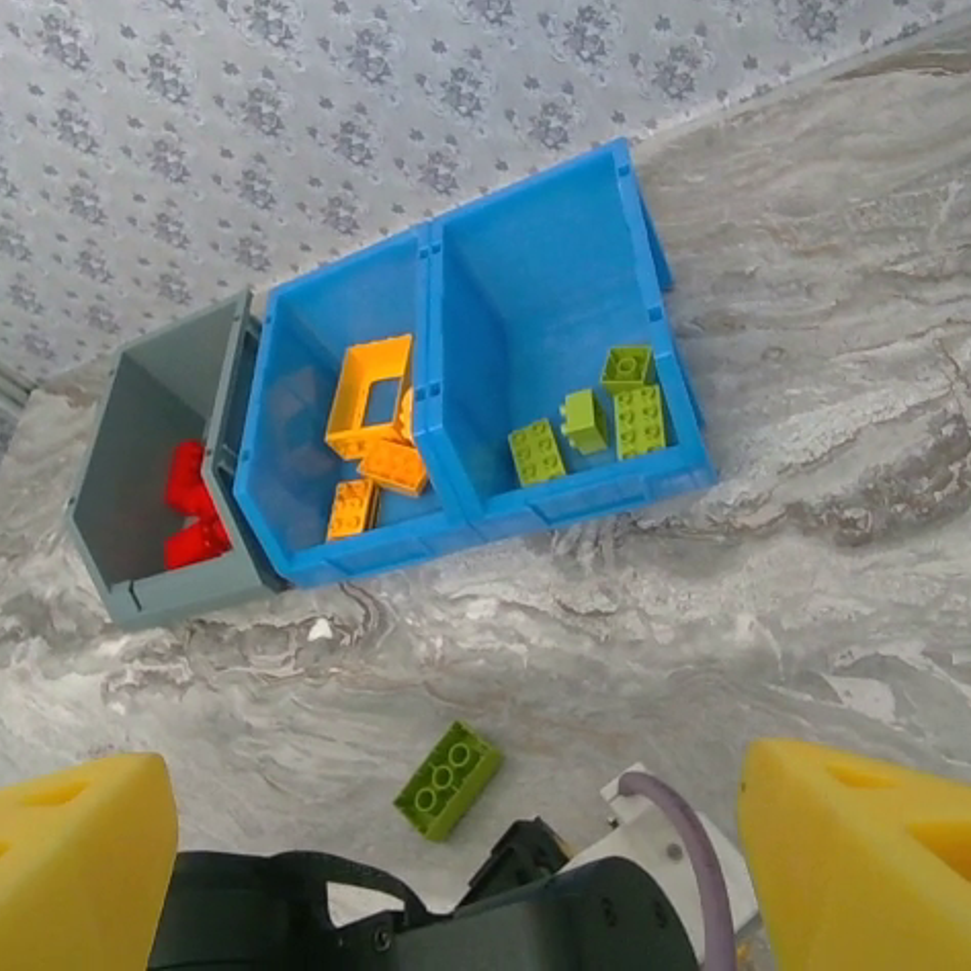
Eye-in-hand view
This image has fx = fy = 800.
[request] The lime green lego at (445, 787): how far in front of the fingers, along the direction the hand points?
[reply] 27.4 centimeters
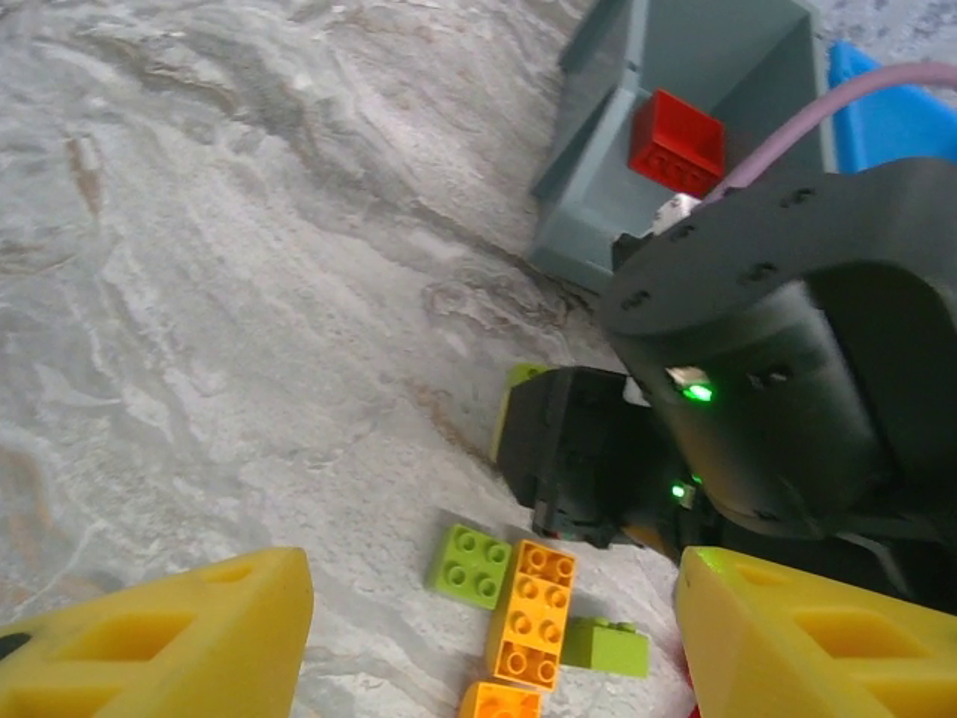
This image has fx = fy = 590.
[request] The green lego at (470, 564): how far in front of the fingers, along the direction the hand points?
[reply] 14.1 centimeters
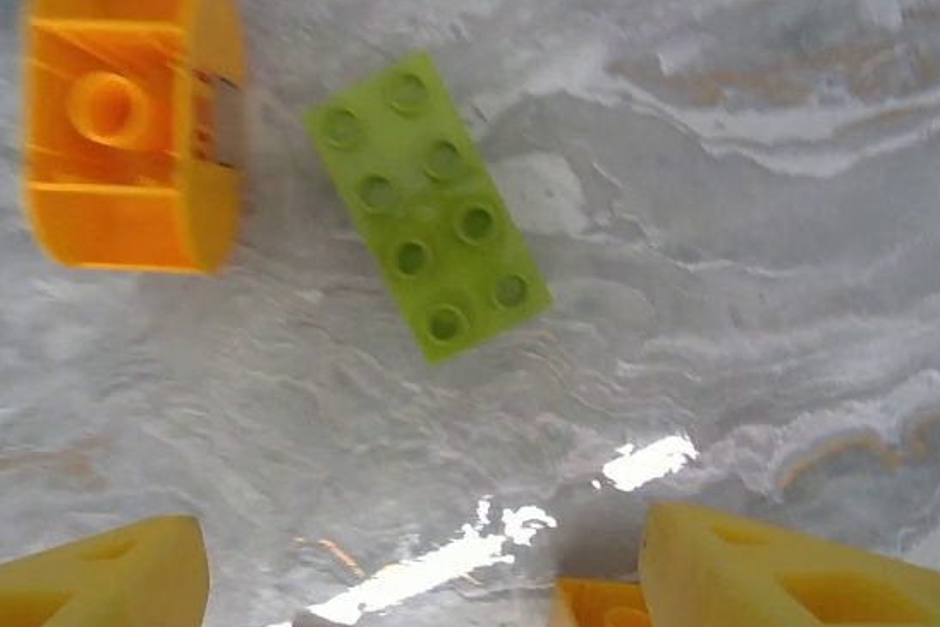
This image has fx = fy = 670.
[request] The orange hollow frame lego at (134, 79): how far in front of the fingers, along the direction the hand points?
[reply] 7.0 centimeters
